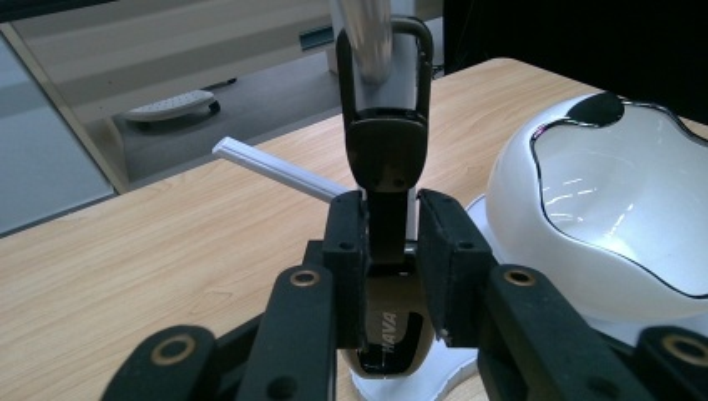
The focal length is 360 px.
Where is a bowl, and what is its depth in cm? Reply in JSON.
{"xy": [596, 201], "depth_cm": 25.1}
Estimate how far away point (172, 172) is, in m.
1.472
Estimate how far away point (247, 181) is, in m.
0.372
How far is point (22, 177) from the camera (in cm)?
113.5
